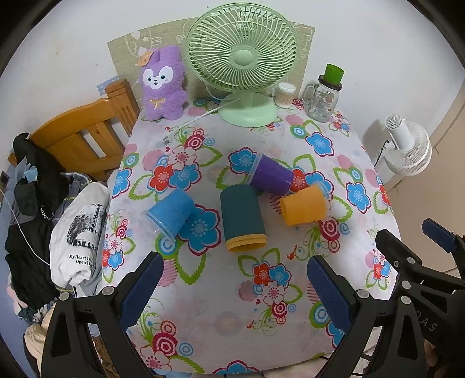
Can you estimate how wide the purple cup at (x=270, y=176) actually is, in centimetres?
Probably around 7.3 centimetres.

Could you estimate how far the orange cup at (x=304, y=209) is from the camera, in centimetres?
28.7 centimetres or so.

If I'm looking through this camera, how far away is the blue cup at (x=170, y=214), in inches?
The camera is 11.0 inches from the blue cup at (x=170, y=214).

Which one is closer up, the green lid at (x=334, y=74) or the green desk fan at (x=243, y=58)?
Looks like the green desk fan.

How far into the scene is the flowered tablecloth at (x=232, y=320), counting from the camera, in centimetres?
The camera is 25.5 centimetres from the flowered tablecloth at (x=232, y=320).

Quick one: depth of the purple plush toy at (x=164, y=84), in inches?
It's 14.6 inches away.

